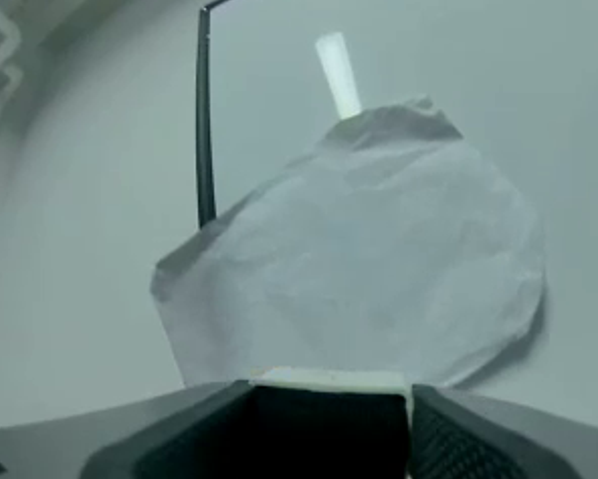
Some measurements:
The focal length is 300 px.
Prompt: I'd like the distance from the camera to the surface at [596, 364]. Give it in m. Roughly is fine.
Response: About 0.14m.

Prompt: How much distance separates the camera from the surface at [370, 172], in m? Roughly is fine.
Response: Looks like 0.23m.

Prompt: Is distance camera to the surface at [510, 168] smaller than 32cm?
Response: Yes

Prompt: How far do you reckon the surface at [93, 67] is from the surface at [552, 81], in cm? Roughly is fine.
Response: Best guess: 200cm.

